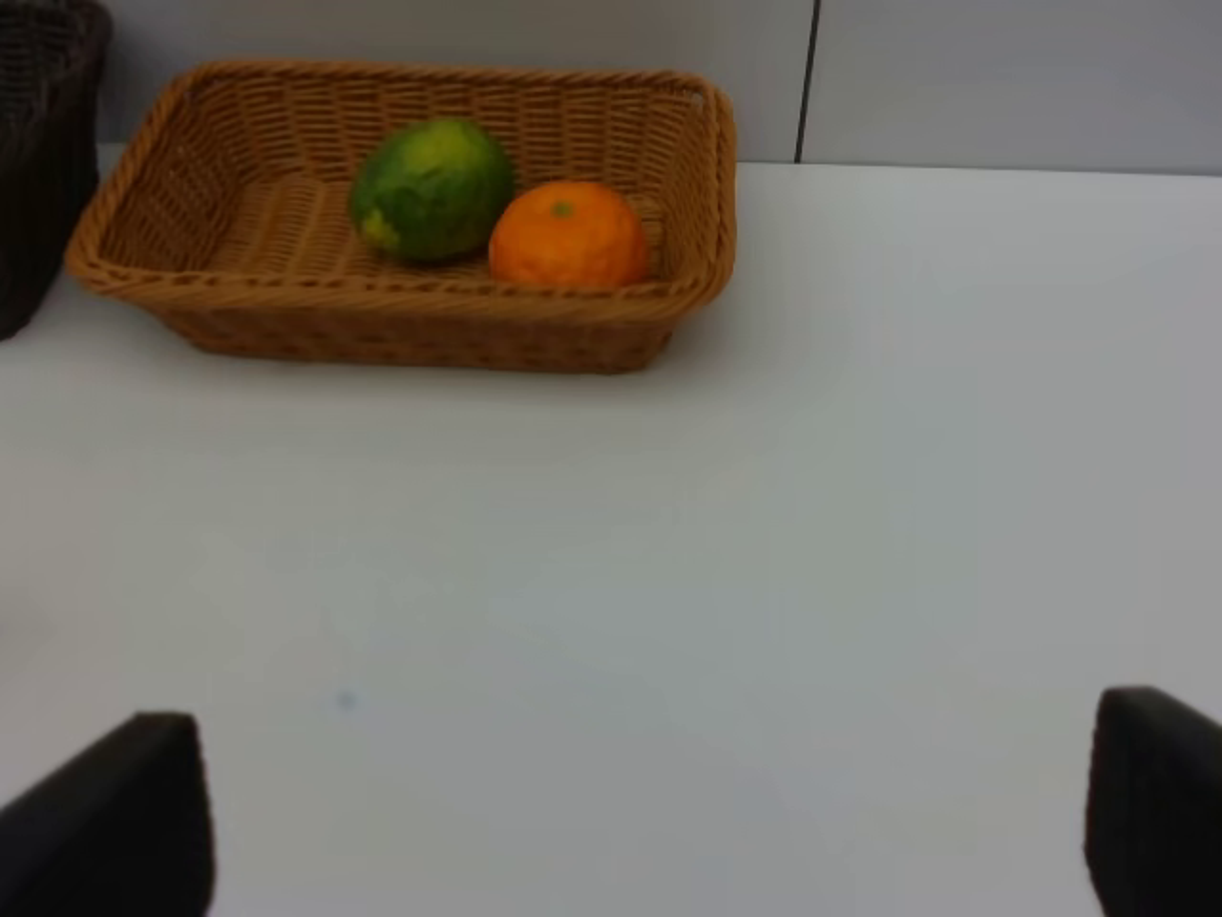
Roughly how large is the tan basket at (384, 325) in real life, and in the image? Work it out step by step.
Real size ≈ 29.9 cm
Edges: (88, 206), (735, 226)
Size in pixels = √((735 − 88)² + (226 − 206)²) = 647 px
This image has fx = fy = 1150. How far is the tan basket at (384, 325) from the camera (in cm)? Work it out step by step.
Depth = focal length × real size / size in pixels = 1150 × 29.9 / 647 = 53.1 cm
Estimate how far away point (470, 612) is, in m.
0.460
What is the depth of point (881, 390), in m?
0.549
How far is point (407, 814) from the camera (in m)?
0.401
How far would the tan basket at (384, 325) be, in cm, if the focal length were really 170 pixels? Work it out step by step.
Depth = focal length × real size / size in pixels = 170 × 29.9 / 647 = 7.9 cm
